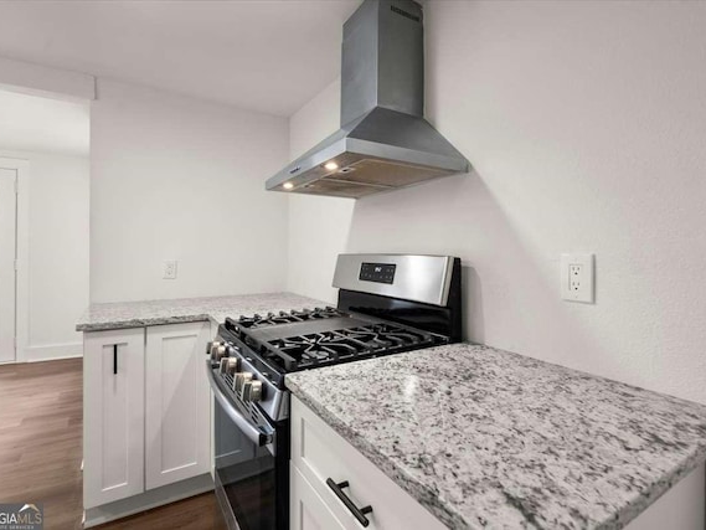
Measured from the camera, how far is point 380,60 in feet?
4.35

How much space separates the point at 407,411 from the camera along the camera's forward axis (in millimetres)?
686

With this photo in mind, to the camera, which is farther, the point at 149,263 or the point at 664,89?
the point at 149,263

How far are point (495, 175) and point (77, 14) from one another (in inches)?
71.7

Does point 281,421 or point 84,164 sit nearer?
point 281,421

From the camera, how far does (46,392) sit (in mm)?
3096

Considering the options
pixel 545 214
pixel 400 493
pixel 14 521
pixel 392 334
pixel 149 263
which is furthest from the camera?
pixel 149 263

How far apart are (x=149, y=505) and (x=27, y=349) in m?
3.21

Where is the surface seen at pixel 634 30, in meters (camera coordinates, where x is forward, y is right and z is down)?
(0.83, 0.65, -0.54)

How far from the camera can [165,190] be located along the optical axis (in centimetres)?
227

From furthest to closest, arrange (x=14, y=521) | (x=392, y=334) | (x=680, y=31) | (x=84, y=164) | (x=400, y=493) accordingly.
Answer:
(x=84, y=164) → (x=14, y=521) → (x=392, y=334) → (x=680, y=31) → (x=400, y=493)

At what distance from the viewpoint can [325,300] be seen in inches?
85.6

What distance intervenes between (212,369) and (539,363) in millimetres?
1186

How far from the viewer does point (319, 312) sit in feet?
5.72

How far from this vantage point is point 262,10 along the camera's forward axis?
4.89ft

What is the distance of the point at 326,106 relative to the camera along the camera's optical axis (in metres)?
2.16

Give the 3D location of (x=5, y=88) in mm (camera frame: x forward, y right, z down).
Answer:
(1949, -1814, -921)

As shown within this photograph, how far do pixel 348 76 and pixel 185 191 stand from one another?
1.36 meters

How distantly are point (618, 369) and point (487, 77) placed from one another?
946mm

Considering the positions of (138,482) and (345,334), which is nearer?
(345,334)

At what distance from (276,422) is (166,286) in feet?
5.56

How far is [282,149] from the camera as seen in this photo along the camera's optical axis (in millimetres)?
2655

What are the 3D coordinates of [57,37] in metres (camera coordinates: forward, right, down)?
(1.72, -1.37, -1.05)
